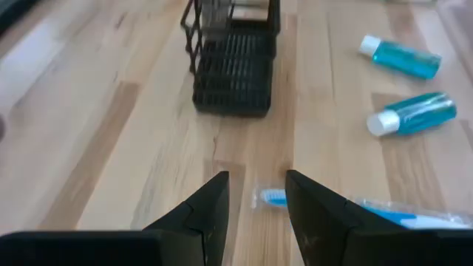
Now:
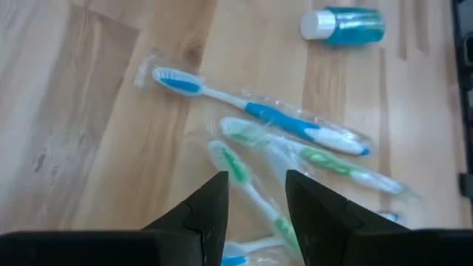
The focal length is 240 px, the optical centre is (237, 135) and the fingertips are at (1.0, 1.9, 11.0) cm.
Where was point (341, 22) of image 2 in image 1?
[405, 115]
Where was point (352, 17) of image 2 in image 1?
[414, 108]
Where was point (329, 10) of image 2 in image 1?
[390, 109]
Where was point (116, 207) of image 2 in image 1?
out of view
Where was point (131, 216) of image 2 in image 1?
out of view
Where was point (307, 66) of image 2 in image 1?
[385, 158]
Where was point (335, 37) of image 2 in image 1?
[403, 128]
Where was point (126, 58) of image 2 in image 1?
[240, 189]
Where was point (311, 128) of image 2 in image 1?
[407, 218]
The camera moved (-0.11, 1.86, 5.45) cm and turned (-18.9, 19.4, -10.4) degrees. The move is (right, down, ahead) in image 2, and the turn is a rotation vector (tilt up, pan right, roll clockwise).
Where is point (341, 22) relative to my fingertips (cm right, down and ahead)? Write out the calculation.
Same point in image 1: (405, 115)
Lens distortion: small
Without the rotation = (405, 115) rotated by (18.9, -19.4, 10.4) degrees = (317, 62)
Parallax in y = 62 − 22 = 40 px
Pixels from centre = 62 − 135 = -73 px
Depth = (focal length × move down − pixels from centre × move ahead) / parallax = (240 × 1.86 − (-73) × 5.45) / 40 = (446.4 − (-397.85)) / 40 = 844.25 / 40 = 21.1 cm
Right of the camera = (x − centre x) × depth / focal length = (341 − 237) × 21.1 / 240 = 9.1 cm
Down from the camera = (y − centre y) × depth / focal length = (22 − 135) × 21.1 / 240 = -9.9 cm
From the fingertips = (right, down, depth) − fingertips = (9.1, -9.9, 21.1) − (1.0, 1.9, 11.0) = (8.1, -11.8, 10.1) cm
Would the fingertips close on that exact spot? no
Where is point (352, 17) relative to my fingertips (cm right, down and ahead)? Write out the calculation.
Same point in image 1: (414, 108)
Lens distortion: small
Without the rotation = (414, 108) rotated by (18.9, -19.4, 10.4) degrees = (326, 57)
Parallax in y = 57 − 17 = 40 px
Pixels from centre = 57 − 135 = -78 px
Depth = (focal length × move down − pixels from centre × move ahead) / parallax = (240 × 1.86 − (-78) × 5.45) / 40 = (446.4 − (-425.1)) / 40 = 871.5 / 40 = 21.8 cm
Right of the camera = (x − centre x) × depth / focal length = (352 − 237) × 21.8 / 240 = 10.4 cm
Down from the camera = (y − centre y) × depth / focal length = (17 − 135) × 21.8 / 240 = -10.7 cm
From the fingertips = (right, down, depth) − fingertips = (10.4, -10.7, 21.8) − (1.0, 1.9, 11.0) = (9.4, -12.6, 10.8) cm
Would the fingertips close on that exact spot? no
